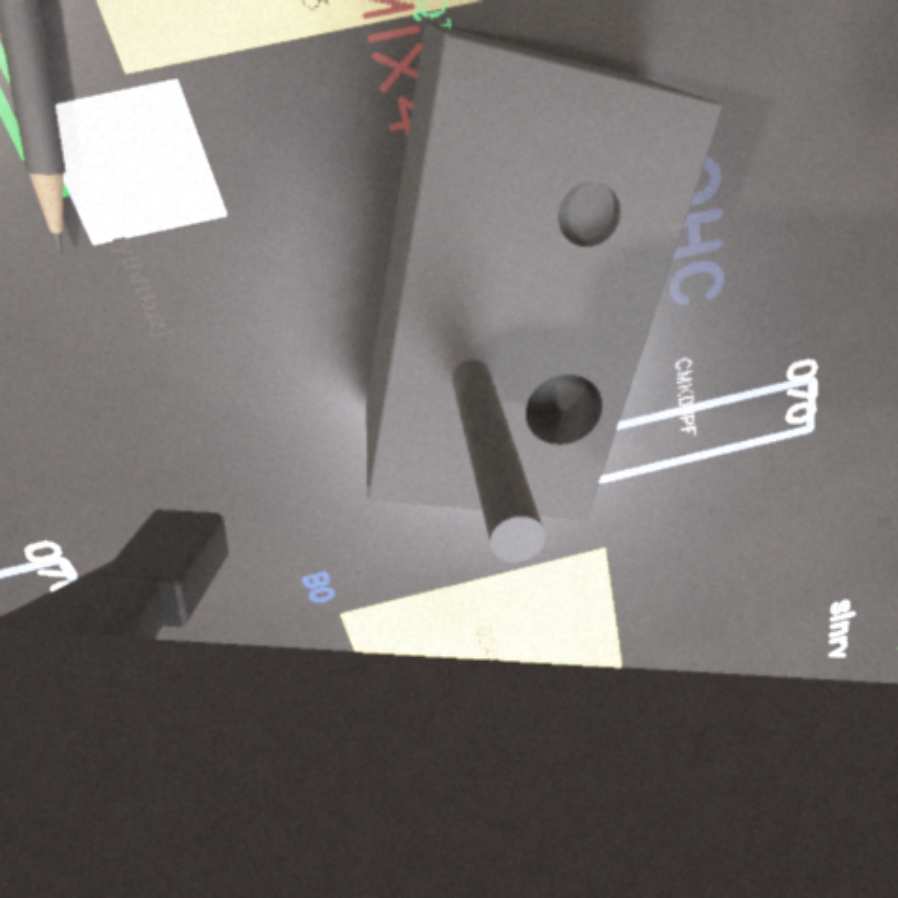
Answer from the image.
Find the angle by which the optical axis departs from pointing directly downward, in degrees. 31°
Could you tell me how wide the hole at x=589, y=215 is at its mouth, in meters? 0.015 m
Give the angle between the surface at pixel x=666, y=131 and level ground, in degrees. 0°
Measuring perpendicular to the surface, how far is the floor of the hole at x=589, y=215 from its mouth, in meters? 0.006 m
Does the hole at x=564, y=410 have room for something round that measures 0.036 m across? no
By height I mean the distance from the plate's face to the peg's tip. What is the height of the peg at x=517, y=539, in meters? 0.069 m
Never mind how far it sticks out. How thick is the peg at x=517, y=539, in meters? 0.010 m
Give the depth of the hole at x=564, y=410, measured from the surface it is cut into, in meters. 0.018 m
